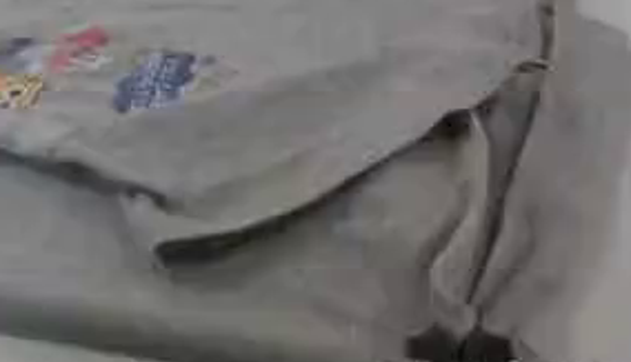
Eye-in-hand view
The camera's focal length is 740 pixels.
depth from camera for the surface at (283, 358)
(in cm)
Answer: Seen from the camera, the surface at (283, 358) lies at a depth of 23.4 cm.
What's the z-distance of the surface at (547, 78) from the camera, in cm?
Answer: The depth of the surface at (547, 78) is 31.9 cm.
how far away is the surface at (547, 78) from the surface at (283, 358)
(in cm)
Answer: The Euclidean distance from the surface at (283, 358) to the surface at (547, 78) measures 17.4 cm.
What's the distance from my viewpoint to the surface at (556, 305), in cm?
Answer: In camera coordinates, the surface at (556, 305) has a depth of 23.7 cm.
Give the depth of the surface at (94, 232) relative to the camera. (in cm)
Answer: In camera coordinates, the surface at (94, 232) has a depth of 29.3 cm.
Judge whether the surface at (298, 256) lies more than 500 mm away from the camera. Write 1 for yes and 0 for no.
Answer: 0
